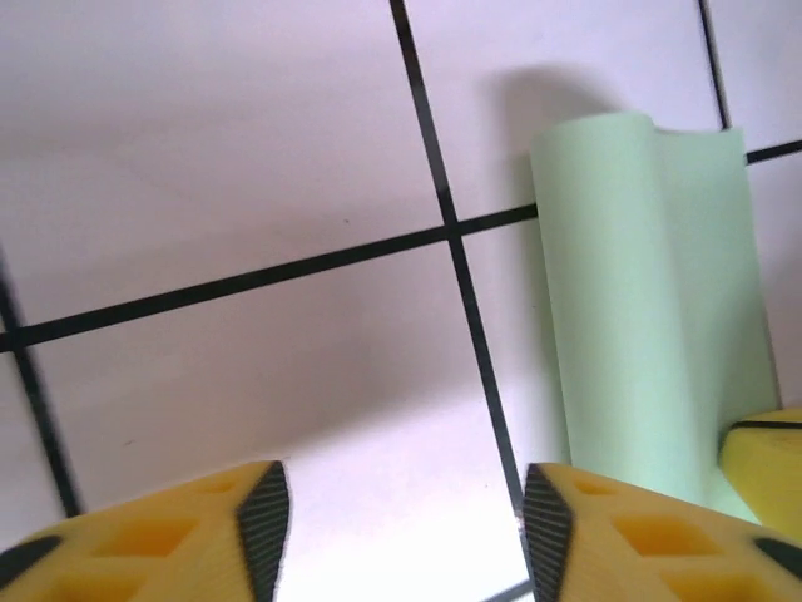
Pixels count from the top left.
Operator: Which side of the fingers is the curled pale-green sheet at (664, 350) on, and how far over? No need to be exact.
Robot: 0.07 metres to the right
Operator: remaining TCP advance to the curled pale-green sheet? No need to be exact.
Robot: 0.05 metres
